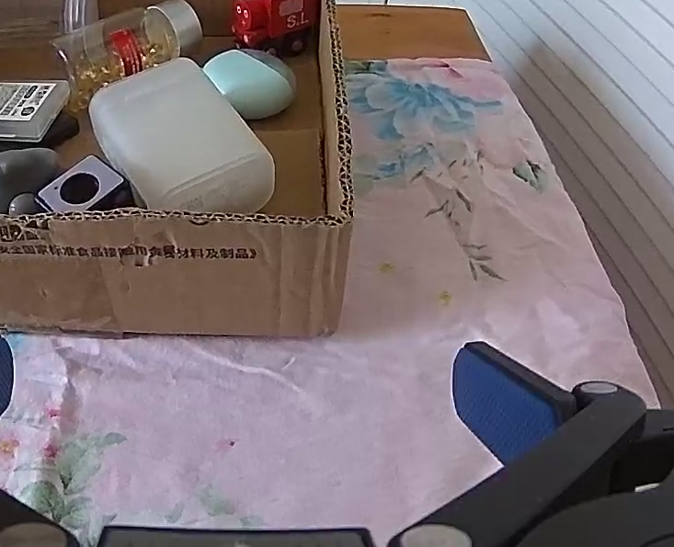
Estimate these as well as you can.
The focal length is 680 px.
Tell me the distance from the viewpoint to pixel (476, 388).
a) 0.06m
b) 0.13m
b

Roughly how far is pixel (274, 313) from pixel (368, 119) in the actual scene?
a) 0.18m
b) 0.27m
a

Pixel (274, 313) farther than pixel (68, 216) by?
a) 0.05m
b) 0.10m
a

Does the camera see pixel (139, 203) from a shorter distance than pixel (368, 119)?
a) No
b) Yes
b

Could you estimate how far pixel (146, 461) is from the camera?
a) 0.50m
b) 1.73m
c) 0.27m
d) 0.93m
c

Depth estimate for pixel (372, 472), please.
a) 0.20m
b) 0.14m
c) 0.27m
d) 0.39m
c

